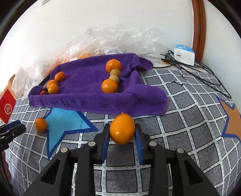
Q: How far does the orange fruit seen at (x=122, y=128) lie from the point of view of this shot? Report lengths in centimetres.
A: 10.1
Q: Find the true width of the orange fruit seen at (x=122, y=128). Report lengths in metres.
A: 0.030
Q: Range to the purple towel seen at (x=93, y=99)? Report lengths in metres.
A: 0.144
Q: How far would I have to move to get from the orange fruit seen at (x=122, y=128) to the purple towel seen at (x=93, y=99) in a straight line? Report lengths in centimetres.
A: 7.2
